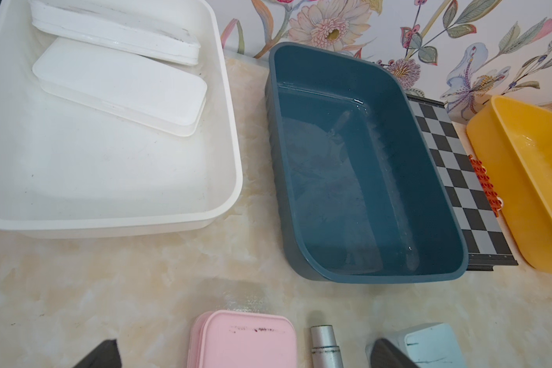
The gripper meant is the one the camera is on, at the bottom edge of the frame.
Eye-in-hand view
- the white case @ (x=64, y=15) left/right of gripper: left
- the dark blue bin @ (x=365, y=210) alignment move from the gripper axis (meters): right by 0.18 / down by 0.10
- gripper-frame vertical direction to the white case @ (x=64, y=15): up
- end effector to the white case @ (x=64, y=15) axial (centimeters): 31
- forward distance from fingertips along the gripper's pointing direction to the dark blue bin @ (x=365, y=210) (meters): 0.29
